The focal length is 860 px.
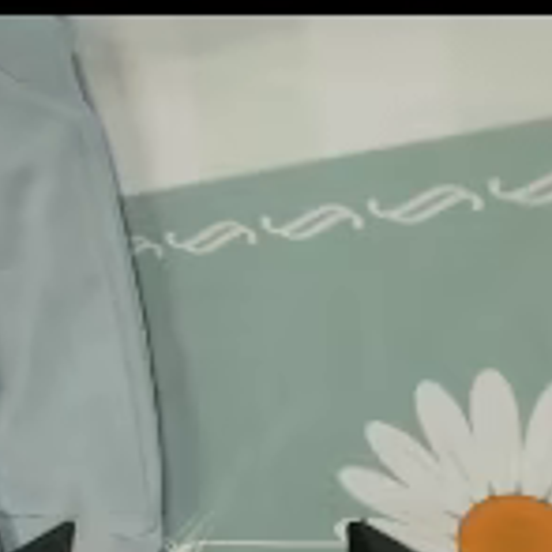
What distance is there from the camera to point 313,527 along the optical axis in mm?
306

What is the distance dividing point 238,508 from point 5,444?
10.7cm

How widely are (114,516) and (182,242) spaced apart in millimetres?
119

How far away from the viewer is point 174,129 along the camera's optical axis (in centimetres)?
29.4

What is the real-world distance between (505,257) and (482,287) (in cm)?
1.1

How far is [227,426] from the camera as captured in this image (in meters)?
0.311

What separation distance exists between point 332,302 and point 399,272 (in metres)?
0.024

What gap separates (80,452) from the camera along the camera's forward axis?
0.337m

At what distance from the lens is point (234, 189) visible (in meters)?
0.291

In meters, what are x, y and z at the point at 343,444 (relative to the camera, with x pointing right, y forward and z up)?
(0.023, 0.295, -0.058)

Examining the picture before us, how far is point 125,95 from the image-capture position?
0.975 ft

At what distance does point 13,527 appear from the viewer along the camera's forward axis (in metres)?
0.361

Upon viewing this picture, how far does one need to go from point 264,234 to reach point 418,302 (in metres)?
0.055

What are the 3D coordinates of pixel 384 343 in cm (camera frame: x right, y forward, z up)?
(3.5, 28.3, -2.2)

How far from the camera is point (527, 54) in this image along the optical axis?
9.98 inches

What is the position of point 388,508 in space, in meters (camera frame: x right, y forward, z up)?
(0.039, 0.294, -0.080)

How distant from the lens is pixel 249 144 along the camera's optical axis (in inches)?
11.24

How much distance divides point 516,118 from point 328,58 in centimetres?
5.8
